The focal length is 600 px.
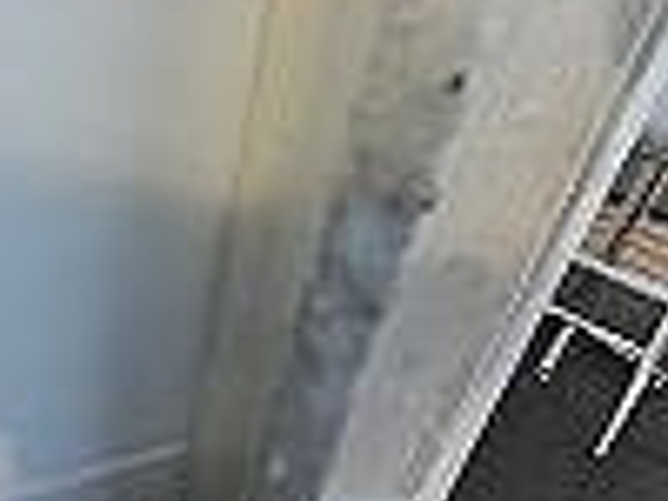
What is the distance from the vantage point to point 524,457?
155.0cm

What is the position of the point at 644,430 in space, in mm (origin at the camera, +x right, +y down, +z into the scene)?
(853, 502, 1744)

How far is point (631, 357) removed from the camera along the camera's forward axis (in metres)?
2.022

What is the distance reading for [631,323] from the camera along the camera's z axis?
2123mm

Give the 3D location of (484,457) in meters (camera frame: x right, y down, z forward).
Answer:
(0.369, 0.514, 1.511)

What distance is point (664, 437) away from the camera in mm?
1740

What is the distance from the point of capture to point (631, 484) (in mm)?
1553

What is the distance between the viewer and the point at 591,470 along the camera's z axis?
1559 mm

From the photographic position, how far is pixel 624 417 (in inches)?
69.30

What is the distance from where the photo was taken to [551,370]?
1900 mm

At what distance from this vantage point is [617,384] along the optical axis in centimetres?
191.2

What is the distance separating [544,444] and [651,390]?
521mm

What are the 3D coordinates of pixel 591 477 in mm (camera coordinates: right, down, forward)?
(633, 565, 1540)
